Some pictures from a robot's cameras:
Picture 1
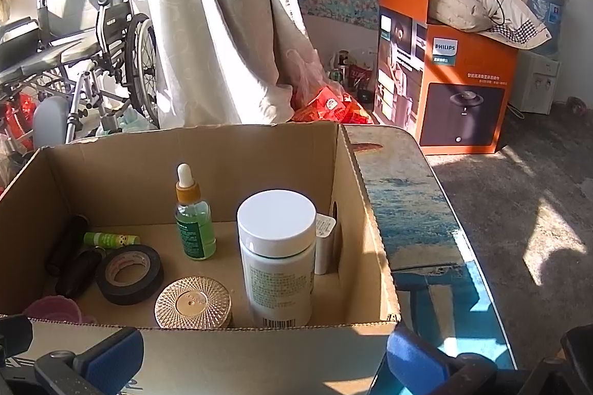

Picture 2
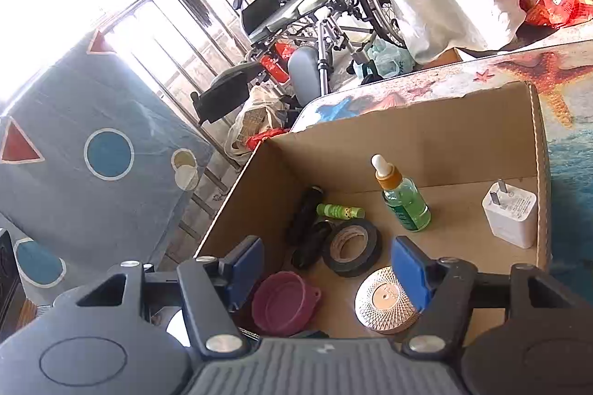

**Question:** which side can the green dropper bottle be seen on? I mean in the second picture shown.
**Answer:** right

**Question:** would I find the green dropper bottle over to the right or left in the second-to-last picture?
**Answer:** left

